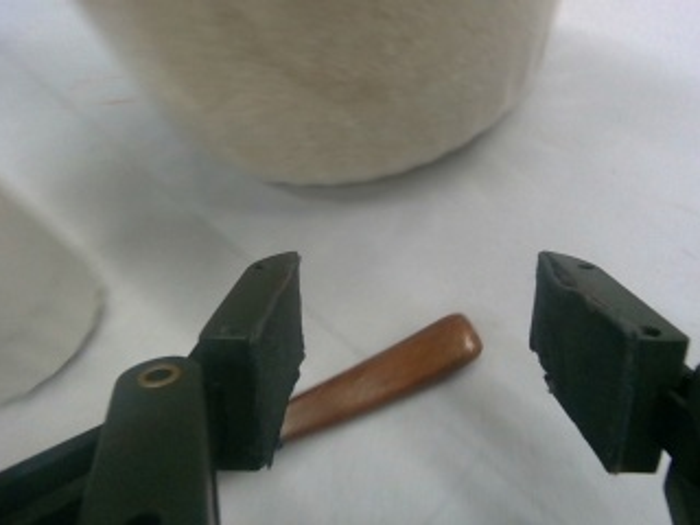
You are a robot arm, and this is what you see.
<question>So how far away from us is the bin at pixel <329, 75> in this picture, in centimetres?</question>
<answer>I'd say 13 cm.</answer>
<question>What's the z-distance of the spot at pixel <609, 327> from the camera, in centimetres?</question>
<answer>7 cm or so.</answer>
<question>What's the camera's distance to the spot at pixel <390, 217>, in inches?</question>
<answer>Around 7 in.</answer>
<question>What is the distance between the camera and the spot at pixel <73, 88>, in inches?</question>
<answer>Approximately 11 in.</answer>
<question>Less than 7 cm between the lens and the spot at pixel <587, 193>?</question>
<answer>Nope</answer>
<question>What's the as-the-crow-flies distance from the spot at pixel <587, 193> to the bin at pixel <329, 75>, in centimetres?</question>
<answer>That's roughly 10 cm.</answer>
